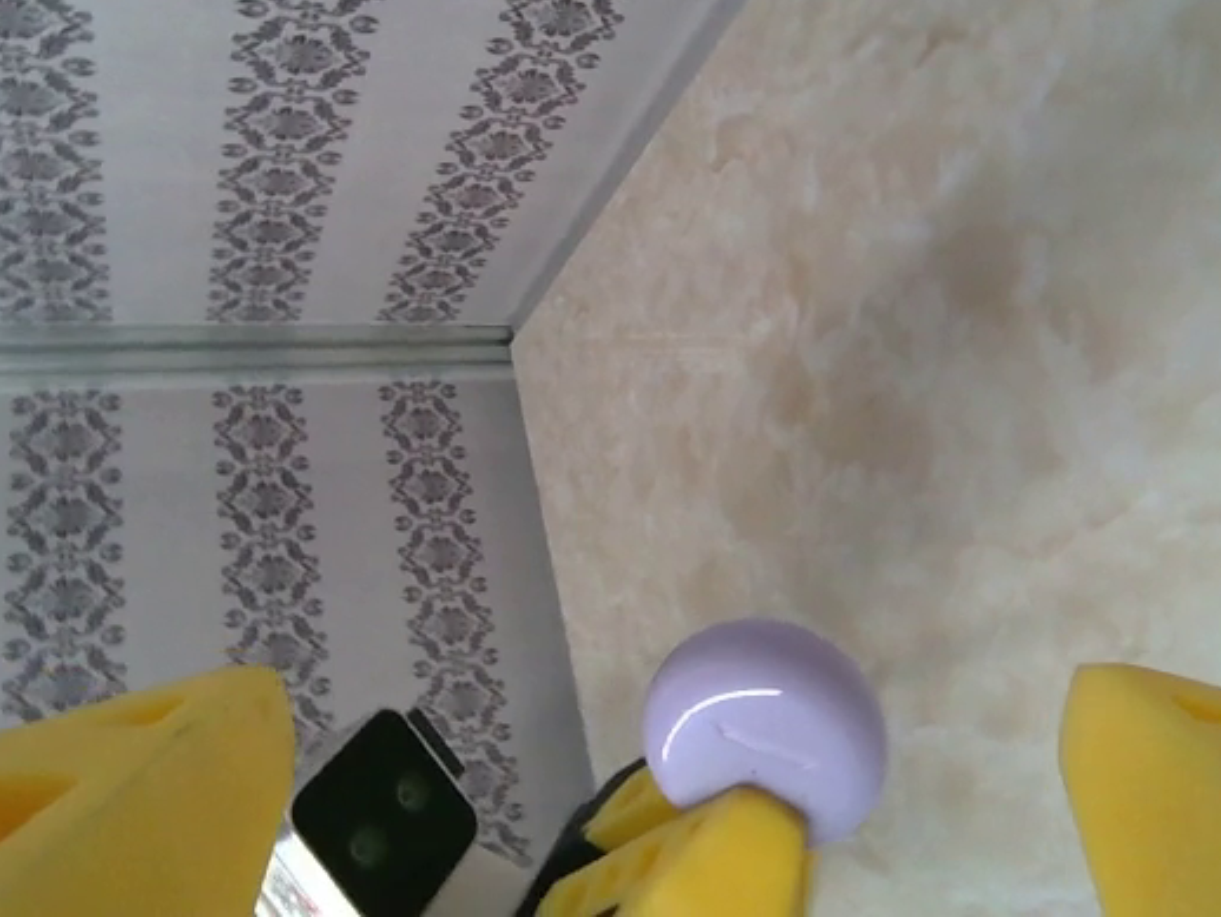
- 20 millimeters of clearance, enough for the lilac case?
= no
